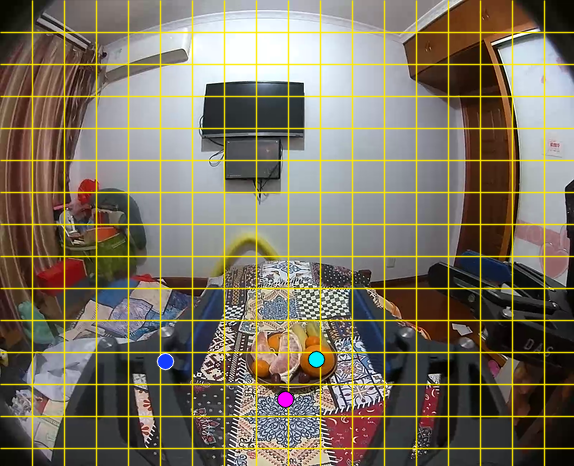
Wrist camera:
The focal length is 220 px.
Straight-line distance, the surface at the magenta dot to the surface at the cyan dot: 0.098 metres.
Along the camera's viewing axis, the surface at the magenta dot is 0.314 metres out.
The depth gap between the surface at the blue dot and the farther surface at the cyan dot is 0.290 metres.
